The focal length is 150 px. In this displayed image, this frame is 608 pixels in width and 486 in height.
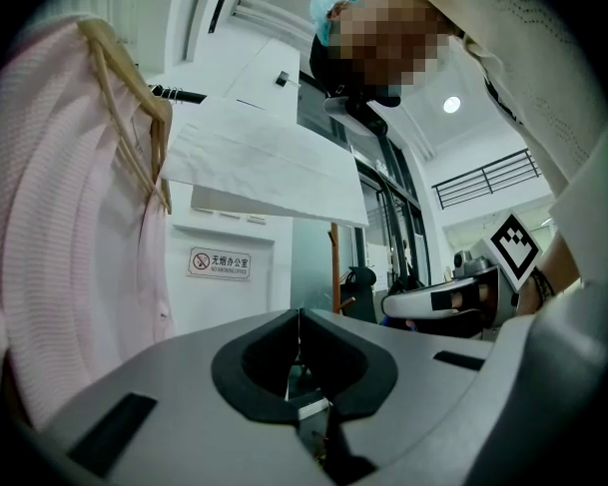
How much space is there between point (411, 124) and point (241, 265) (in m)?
4.889

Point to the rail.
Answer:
(177,91)

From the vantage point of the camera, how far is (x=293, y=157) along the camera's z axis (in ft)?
0.952

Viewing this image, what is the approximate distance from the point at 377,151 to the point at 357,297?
318.5 centimetres

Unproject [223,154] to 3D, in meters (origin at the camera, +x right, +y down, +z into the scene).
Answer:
(-0.132, -0.146, 0.206)

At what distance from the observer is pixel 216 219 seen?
1.755 feet

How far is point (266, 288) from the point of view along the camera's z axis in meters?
0.641

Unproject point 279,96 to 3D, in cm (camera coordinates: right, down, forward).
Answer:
(-18.2, -113.2, 86.1)

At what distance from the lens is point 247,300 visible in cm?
59.0

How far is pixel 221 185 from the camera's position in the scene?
7.89 inches

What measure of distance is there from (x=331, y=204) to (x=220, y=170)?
229 mm

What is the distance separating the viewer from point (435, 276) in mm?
2637

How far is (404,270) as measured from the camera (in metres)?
0.451

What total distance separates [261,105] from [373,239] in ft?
5.772

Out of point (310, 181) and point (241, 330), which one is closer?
point (241, 330)

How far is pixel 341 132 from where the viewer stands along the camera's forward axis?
183.8cm

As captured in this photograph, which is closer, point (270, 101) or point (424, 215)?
point (270, 101)

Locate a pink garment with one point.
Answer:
[51, 232]

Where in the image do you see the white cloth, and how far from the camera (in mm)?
[270,164], 256 mm

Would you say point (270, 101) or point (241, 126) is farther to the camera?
point (270, 101)
